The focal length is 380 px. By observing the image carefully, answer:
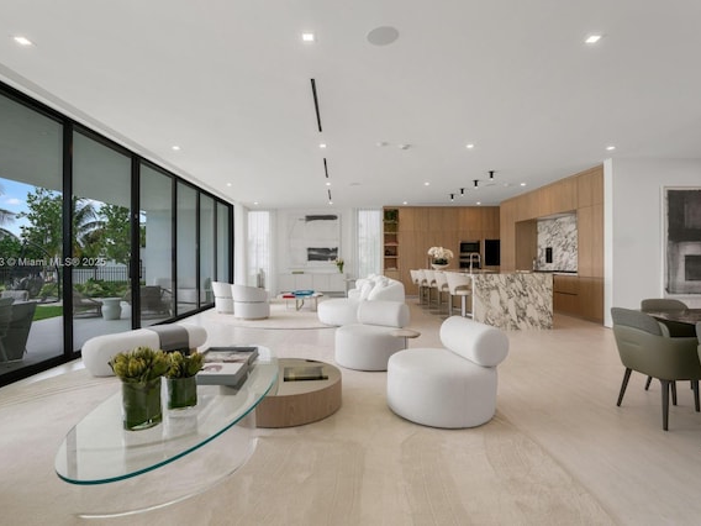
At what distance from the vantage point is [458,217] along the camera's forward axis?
12215 millimetres

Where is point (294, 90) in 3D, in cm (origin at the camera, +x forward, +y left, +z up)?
(402, 61, 185)

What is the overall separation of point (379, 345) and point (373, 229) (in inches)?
350

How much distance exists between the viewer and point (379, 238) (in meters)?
12.6

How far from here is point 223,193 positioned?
1000 cm

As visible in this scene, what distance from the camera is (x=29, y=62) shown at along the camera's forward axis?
133 inches

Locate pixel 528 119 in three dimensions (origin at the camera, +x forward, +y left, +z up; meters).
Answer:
(4.88, -2.29, 1.85)

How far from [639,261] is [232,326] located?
741 centimetres

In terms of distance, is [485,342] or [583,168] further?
[583,168]

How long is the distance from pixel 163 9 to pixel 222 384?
2.67m

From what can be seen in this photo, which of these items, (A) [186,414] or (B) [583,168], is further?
(B) [583,168]

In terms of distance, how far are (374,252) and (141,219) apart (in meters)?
7.80

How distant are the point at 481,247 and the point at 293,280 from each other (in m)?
6.30

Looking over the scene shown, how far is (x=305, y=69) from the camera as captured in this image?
358cm

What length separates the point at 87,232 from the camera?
4.88 m

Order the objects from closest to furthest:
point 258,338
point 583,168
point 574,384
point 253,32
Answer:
point 253,32 < point 574,384 < point 258,338 < point 583,168

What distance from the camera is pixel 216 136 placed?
17.9 ft

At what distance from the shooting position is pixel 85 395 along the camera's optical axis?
337 cm

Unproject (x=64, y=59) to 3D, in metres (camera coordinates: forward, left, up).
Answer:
(3.33, 2.58, 1.83)

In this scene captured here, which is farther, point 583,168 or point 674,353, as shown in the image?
point 583,168

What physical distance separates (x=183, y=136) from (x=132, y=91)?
4.79 feet

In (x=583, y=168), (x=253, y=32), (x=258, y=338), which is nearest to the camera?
(x=253, y=32)

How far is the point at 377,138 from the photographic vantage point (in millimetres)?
5638
